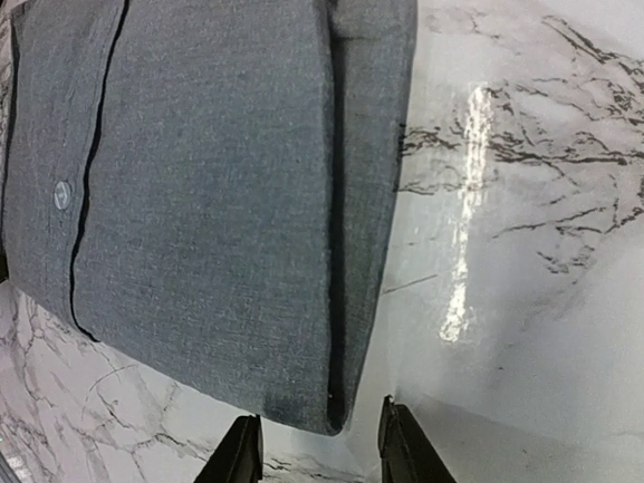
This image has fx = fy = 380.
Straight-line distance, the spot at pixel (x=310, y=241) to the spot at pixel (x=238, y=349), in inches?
1.6 in

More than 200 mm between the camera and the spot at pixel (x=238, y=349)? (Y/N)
N

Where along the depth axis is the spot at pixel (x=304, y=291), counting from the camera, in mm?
102 mm

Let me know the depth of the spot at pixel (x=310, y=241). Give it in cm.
10.1 cm

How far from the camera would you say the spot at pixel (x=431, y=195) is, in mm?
99 mm

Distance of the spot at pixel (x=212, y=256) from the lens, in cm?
11.2 cm

